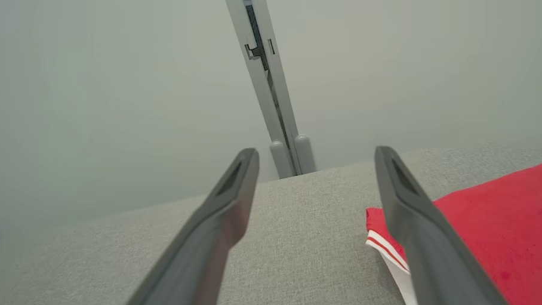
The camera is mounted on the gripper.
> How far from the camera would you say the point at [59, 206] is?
36.9 inches
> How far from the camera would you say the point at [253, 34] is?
25.9 inches
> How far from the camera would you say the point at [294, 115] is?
29.7 inches
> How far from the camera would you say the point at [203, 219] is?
3.2 inches
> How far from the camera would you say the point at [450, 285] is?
2.4 inches
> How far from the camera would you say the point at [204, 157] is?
32.7 inches
